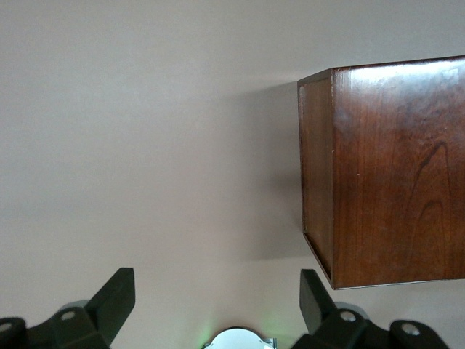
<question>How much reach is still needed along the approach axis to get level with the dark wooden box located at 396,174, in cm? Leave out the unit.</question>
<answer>25.9</answer>
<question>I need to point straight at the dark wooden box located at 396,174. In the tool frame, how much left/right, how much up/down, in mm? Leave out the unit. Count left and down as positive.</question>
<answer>-251, -44</answer>
